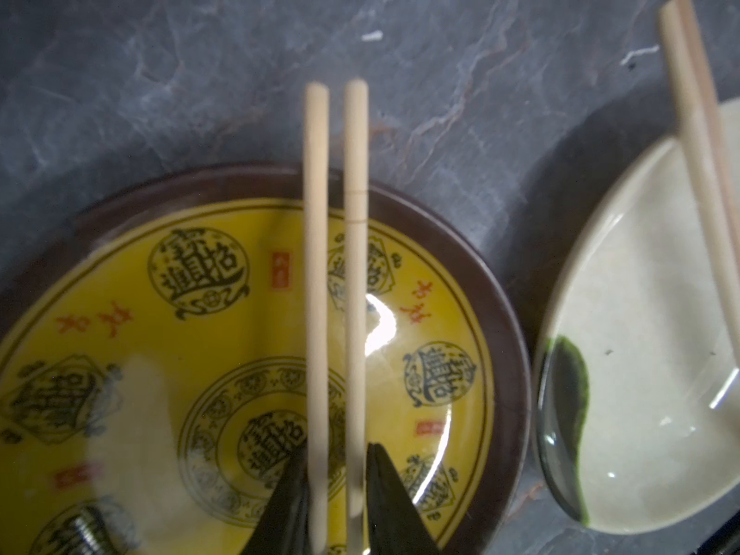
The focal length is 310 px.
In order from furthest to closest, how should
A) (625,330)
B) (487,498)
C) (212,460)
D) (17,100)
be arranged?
(625,330), (487,498), (212,460), (17,100)

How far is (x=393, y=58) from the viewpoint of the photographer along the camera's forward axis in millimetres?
84

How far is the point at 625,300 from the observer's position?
0.125m

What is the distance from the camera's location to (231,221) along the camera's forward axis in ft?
0.223

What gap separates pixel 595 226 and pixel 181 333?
11.4 cm

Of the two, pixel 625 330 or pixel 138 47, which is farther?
pixel 625 330

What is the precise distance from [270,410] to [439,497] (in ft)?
0.225

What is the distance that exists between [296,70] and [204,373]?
0.077m

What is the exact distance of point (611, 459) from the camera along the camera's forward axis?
0.465 ft

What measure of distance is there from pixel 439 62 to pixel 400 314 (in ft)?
0.219

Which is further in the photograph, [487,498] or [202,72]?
[487,498]

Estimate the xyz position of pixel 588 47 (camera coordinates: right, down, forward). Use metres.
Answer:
(0.066, -0.066, 0.103)

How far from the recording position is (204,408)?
0.264 feet

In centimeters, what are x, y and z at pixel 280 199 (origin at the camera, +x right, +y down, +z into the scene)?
(-2.0, -1.6, 6.8)

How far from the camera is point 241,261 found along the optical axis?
0.075 m

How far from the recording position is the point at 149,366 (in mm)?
73

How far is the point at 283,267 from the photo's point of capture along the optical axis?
0.260ft

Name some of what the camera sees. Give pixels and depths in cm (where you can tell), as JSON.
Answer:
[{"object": "disposable chopsticks", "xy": [316, 288]}, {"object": "yellow plate", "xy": [113, 336], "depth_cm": 6.7}]
